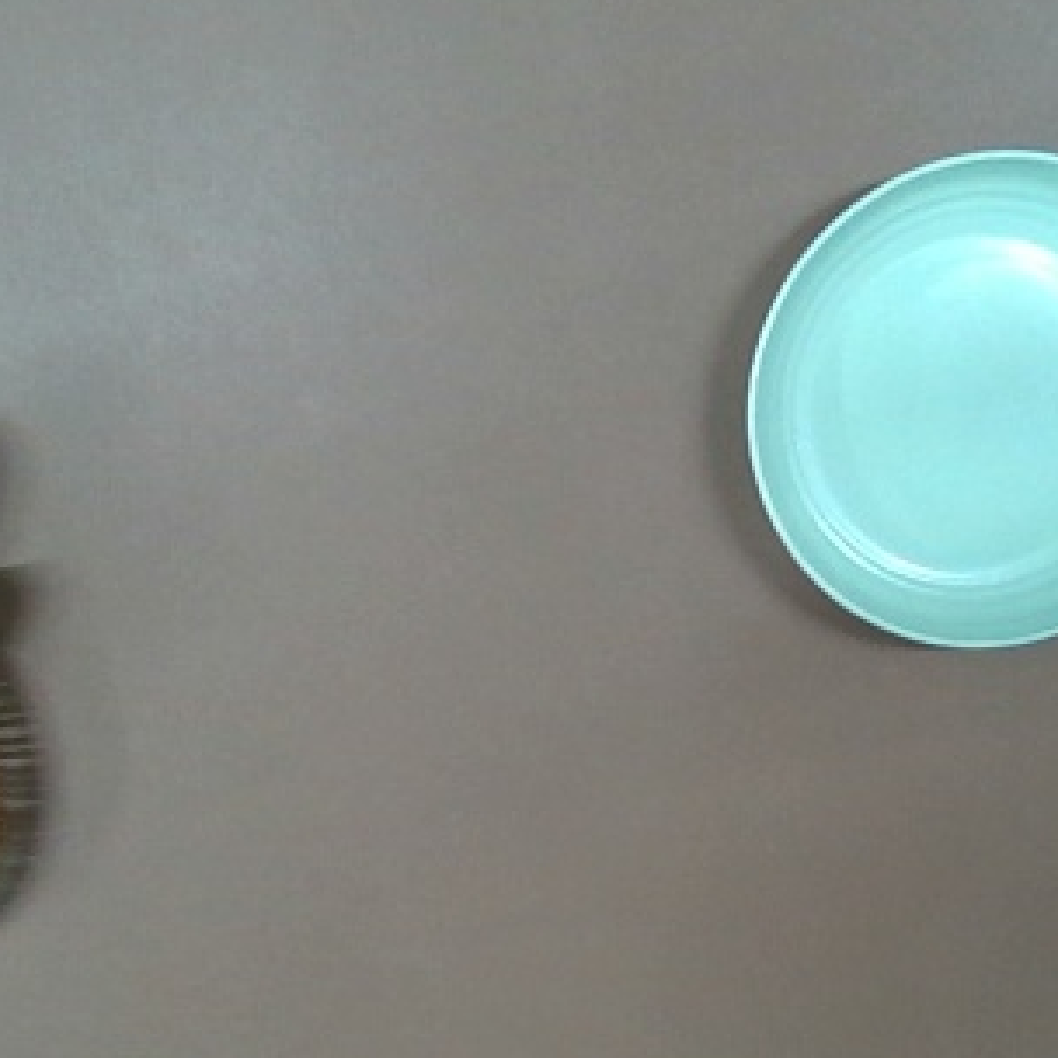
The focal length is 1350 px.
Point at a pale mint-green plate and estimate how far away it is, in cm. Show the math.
Location: (997, 367)
Opposite edges: (993, 151), (993, 645)
Size in pixels = 645 - 151 = 494 px
Real size ≈ 19.9 cm
Depth = focal length * real size / size in pixels = 1350 * 19.9 / 494 = 54.4 cm
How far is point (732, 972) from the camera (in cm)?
63.3
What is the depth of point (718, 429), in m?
0.570
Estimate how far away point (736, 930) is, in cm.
62.8
